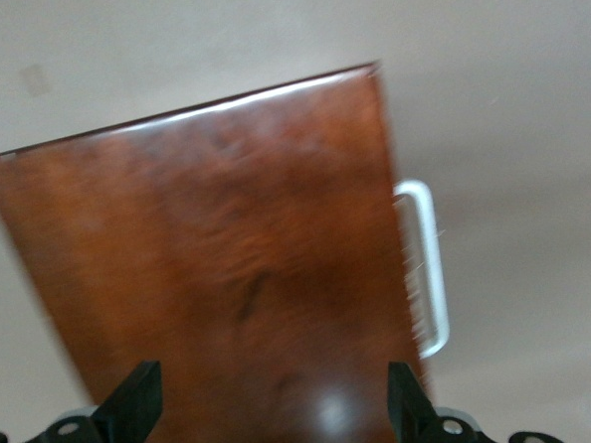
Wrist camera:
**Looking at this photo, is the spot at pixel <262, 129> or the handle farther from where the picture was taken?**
the handle

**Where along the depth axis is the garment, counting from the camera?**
I can't see the garment here.

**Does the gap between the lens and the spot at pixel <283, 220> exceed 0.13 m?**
yes

